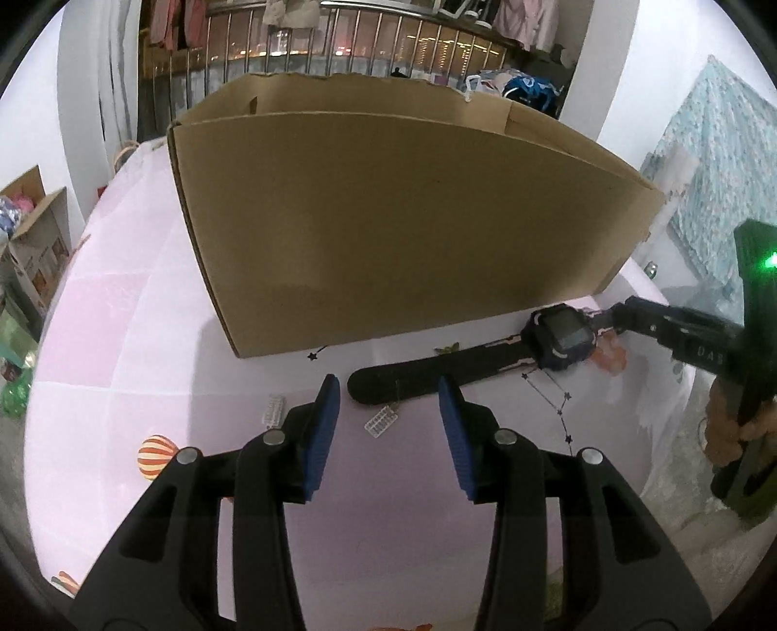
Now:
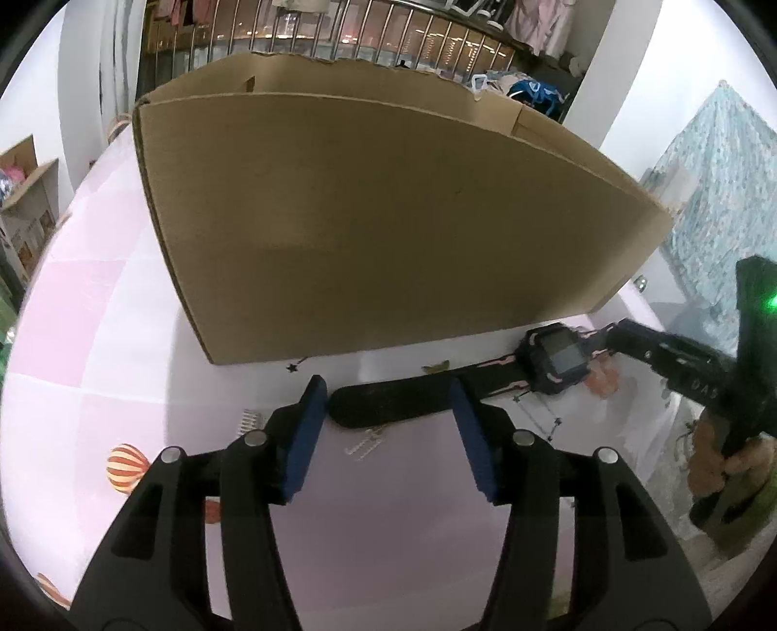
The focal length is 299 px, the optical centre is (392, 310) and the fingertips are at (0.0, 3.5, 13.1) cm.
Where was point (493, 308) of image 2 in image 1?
[497, 294]
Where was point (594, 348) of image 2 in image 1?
[600, 326]
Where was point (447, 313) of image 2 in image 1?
[452, 298]
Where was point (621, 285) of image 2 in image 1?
[621, 265]
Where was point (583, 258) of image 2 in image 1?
[577, 240]
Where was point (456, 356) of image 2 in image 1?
[465, 338]
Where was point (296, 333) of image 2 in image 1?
[314, 326]
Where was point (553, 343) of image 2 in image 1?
[558, 323]
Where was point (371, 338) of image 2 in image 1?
[383, 327]
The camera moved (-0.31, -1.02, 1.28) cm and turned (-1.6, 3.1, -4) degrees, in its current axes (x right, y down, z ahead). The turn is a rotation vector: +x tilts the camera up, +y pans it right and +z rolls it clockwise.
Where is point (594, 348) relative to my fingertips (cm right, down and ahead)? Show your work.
Match in image 1: (600, 326)
Lens distortion: large, but it mostly cancels out here
With the camera's turn undone = (600, 326) rotated by (1.6, -3.1, 4) degrees = (575, 331)
Shift in x = 575 - 594 = -19 px
Pixels from centre = 575 - 392 = 183 px
Depth = (focal length * move right - pixels from centre * move ahead) / shift = (299 * (-0.31) - 183 * 1.28) / (-19) = (-92.69 - 234.24) / (-19) = -326.93 / (-19) = 17.2 cm
Right of the camera: about 14.1 cm
Down from the camera: about 2.7 cm
From the fingertips = (right, down, depth) - fingertips = (14.1, 2.7, 17.2) - (0.0, 3.5, 13.1) = (14.1, -0.8, 4.1) cm
Would the fingertips close on that exact spot? no
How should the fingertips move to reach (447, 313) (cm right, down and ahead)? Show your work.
Match in image 1: (452, 298)
Lens distortion: small
With the camera's turn undone = (452, 298) rotated by (1.6, -3.1, 4) degrees = (436, 293)
Shift in y = 293 - 313 = -20 px
Pixels from centre = 293 - 310 = -17 px
Depth = (focal length * move down - pixels from centre * move ahead) / shift = (299 * (-1.02) - (-17) * 1.28) / (-20) = (-304.98 - (-21.76)) / (-20) = -283.22 / (-20) = 14.2 cm
Right of the camera = (x - centre x) * depth / focal length = (447 - 392) * 14.2 / 299 = 2.6 cm
Down from the camera = (y - centre y) * depth / focal length = (313 - 310) * 14.2 / 299 = 0.1 cm
From the fingertips = (right, down, depth) - fingertips = (2.6, 0.1, 14.2) - (0.0, 3.5, 13.1) = (2.6, -3.4, 1.1) cm
Would the fingertips close on that exact spot? no
